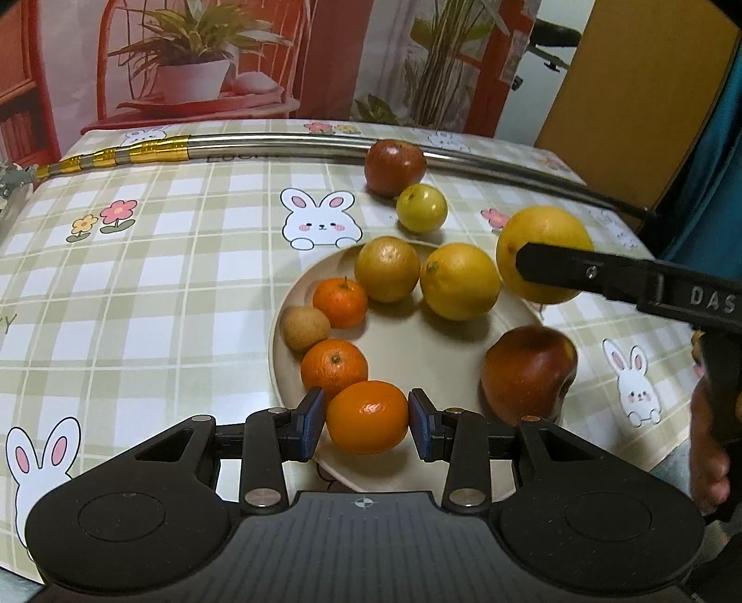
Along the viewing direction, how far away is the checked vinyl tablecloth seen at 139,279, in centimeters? 23.0 centimeters
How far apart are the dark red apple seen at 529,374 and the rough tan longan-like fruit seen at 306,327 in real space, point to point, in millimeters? 129 millimeters
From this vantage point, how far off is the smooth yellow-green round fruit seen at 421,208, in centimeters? 29.7 centimeters
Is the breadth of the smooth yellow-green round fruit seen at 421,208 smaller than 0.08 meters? yes
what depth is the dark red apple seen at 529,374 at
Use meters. 0.175 meters
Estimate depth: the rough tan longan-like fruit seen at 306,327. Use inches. 7.8 inches
